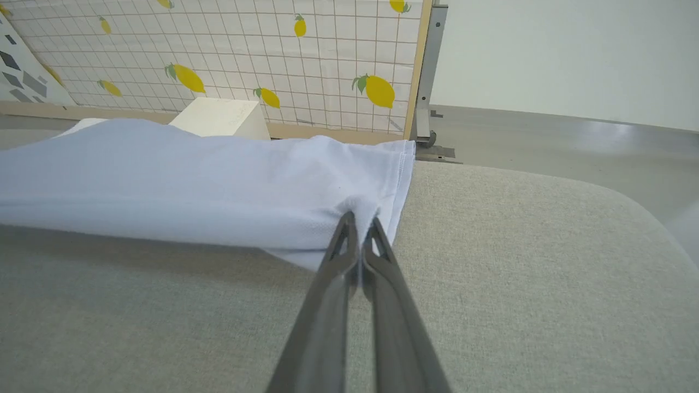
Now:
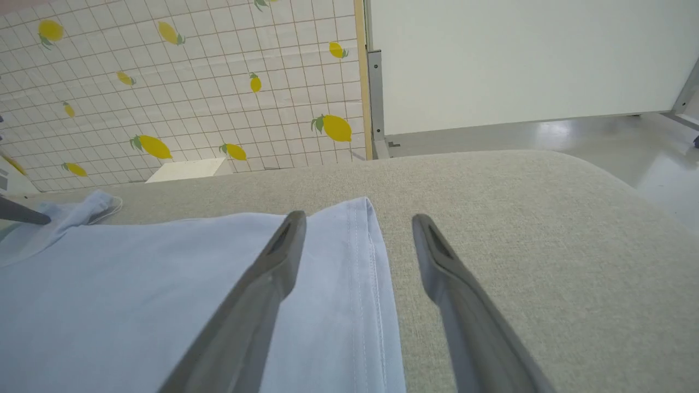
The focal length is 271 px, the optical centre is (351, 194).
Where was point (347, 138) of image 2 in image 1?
[388, 105]
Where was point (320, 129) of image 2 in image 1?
[361, 89]
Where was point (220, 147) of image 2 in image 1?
[255, 90]
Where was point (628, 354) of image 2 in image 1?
out of view
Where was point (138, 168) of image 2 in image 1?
[171, 97]
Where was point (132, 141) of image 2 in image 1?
[167, 68]
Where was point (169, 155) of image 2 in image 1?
[203, 89]
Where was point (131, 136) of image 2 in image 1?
[166, 63]
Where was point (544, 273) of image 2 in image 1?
[572, 367]
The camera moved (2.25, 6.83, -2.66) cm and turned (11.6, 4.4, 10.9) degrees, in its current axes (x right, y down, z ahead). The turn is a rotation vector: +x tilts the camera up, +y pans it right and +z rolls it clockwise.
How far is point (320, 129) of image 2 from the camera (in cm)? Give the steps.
In image 1: (361, 89)
Lens distortion: small
With the camera's turn undone = (361, 89) rotated by (-11.6, -4.4, -10.9) degrees = (326, 150)
Shift in y = 150 - 129 = 21 px
Pixels from centre = 150 - 194 = -44 px
Depth = (focal length * move down - pixels from centre * move ahead) / shift = (271 * 6.83 - (-44) * (-2.66)) / 21 = (1850.93 - 117.04) / 21 = 1733.89 / 21 = 82.6 cm
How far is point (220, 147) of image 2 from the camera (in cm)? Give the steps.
In image 1: (255, 90)
Lens distortion: small
With the camera's turn undone = (255, 90) rotated by (-11.6, -4.4, -10.9) degrees = (224, 168)
Shift in y = 168 - 147 = 21 px
Pixels from centre = 168 - 194 = -26 px
Depth = (focal length * move down - pixels from centre * move ahead) / shift = (271 * 6.83 - (-26) * (-2.66)) / 21 = (1850.93 - 69.16) / 21 = 1781.77 / 21 = 84.8 cm
